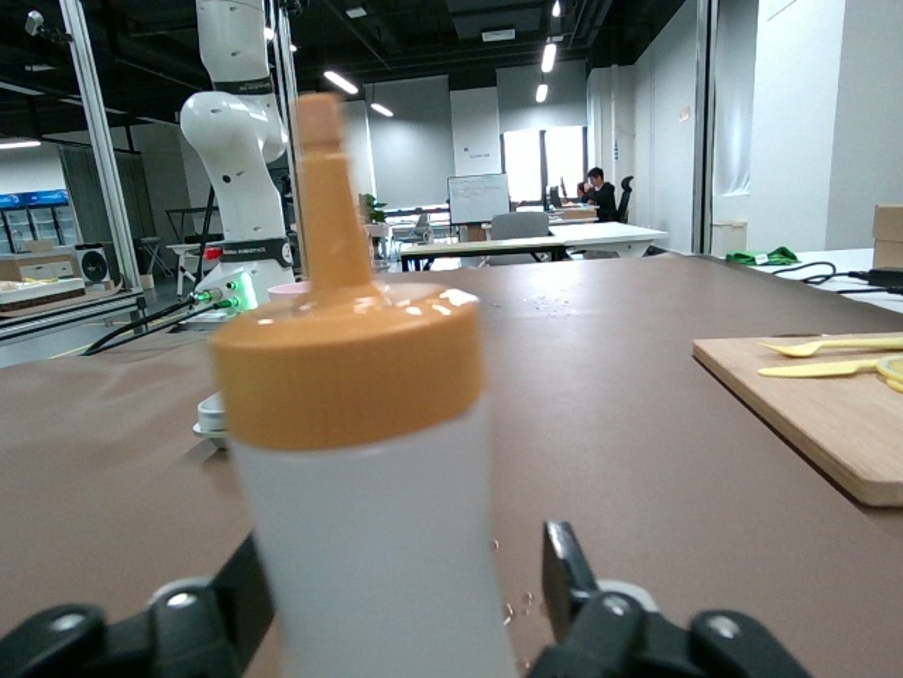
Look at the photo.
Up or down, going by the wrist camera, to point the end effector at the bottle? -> up
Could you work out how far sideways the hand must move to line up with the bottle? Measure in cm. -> left by 0.5 cm
